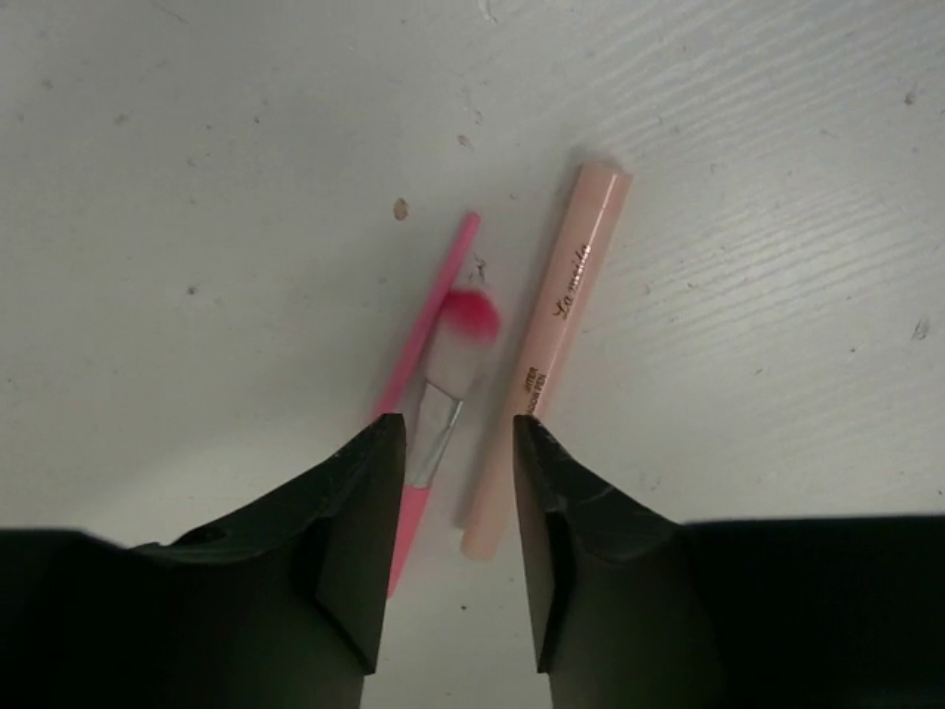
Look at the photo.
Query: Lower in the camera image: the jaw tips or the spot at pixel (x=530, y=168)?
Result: The jaw tips
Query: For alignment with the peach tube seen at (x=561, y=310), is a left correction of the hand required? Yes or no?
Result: No
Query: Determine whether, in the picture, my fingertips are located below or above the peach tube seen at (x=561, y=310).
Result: Below
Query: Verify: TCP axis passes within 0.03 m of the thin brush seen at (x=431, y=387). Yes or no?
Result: Yes
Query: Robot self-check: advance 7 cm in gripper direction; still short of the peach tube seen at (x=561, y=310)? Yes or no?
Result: No
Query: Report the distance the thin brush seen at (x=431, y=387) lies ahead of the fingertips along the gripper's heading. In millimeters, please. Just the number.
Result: 23
